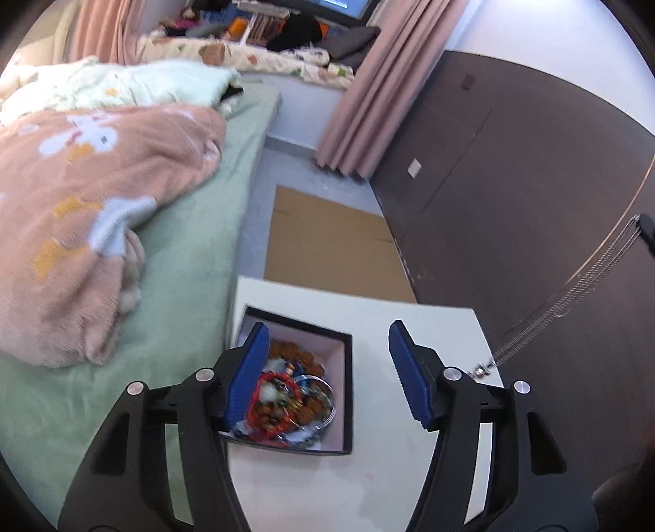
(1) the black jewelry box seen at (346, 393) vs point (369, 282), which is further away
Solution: The more distant is point (369, 282).
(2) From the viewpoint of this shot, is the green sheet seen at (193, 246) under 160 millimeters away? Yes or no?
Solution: no
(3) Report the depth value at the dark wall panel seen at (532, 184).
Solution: The depth is 638 millimeters.
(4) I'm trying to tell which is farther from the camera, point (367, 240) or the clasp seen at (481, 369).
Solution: It's point (367, 240).
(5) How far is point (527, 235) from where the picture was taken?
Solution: Point (527, 235) sits about 651 millimeters away.
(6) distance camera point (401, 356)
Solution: Roughly 96 millimeters.
